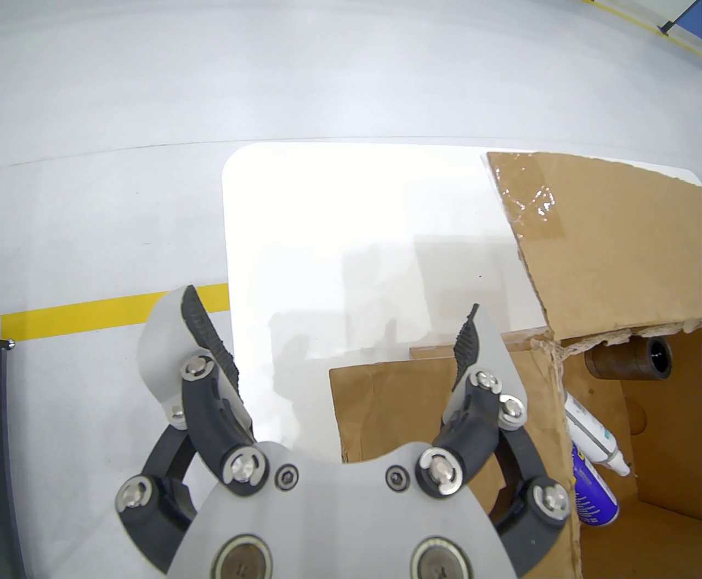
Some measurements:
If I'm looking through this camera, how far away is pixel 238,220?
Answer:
approximately 0.275 m
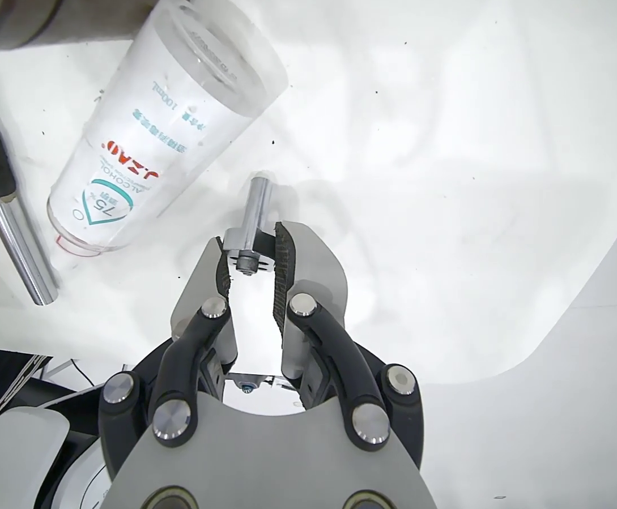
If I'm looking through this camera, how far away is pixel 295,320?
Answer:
approximately 0.084 m
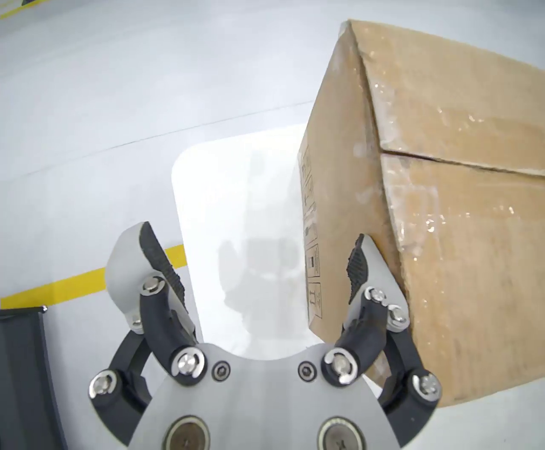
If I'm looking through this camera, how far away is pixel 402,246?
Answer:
approximately 0.089 m
